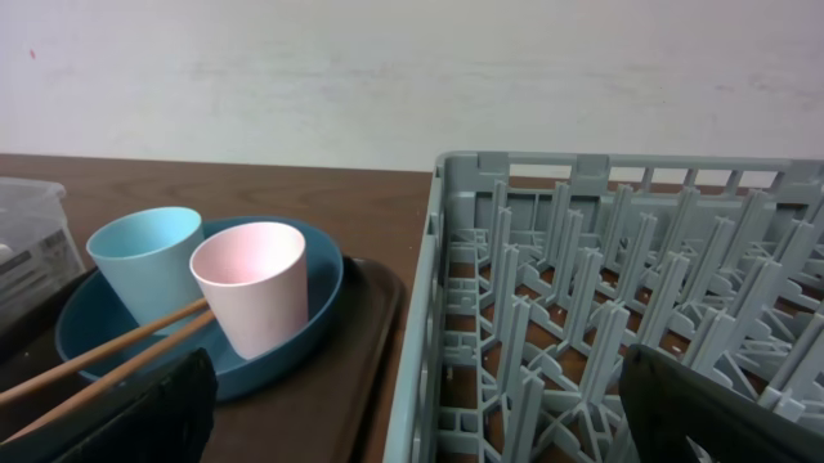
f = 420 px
Query: In the picture, would the light blue cup located at x=144, y=238 be moved right or left to get to the brown tray located at x=292, y=423?
Result: Right
Query: Tell me if the fingertips are on the left or right side of the pinkish-white cup located at x=247, y=264 as seen in the image.
Result: Right
Query: In the camera image, which side of the light blue bowl located at x=95, y=319 is the gripper on: left or right?
Result: Right
Query: In the image, which vertical direction moves the gripper away from the brown tray located at x=292, y=423?
Result: Up
